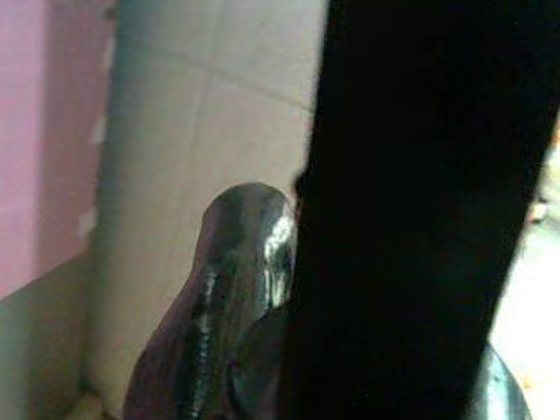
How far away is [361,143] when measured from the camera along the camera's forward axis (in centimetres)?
5.0

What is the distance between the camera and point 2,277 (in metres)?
0.647

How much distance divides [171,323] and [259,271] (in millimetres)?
14

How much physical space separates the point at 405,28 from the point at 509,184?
0.016 m

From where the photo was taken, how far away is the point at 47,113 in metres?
0.611

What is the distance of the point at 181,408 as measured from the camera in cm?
6.1

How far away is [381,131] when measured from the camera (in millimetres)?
50

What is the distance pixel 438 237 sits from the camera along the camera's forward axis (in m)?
0.051

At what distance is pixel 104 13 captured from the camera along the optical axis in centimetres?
64.1

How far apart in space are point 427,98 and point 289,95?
0.714 meters

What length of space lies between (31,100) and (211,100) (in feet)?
0.906

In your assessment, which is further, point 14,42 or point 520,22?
point 14,42

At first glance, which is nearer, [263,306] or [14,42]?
[263,306]

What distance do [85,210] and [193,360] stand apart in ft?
2.432

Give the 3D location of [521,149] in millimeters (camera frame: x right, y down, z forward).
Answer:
(21, -5, 49)

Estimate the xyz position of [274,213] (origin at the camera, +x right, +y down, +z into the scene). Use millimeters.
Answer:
(-1, 1, 92)

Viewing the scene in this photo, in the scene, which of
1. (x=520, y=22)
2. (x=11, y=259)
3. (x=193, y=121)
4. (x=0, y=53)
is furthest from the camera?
(x=193, y=121)

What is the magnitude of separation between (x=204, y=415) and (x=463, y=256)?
0.032 meters

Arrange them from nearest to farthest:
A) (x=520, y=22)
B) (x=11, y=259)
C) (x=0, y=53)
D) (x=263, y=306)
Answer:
(x=520, y=22), (x=263, y=306), (x=0, y=53), (x=11, y=259)

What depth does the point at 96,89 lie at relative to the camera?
68.1 cm

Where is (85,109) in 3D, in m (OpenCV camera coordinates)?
(-0.235, -0.122, 0.675)

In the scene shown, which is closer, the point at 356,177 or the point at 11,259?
the point at 356,177

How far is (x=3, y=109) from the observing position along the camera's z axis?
0.550 meters
